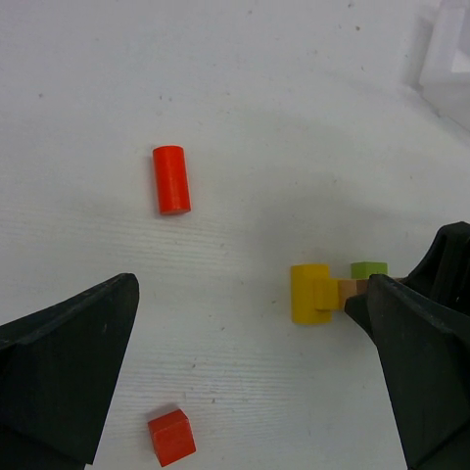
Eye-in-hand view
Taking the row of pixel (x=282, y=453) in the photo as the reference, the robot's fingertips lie above it.
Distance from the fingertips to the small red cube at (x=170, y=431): 16.8 centimetres.
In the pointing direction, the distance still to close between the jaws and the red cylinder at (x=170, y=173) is 14.7 centimetres.
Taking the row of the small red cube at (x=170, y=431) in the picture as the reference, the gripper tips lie above it.
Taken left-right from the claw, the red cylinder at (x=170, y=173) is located 6.5 centimetres to the left.
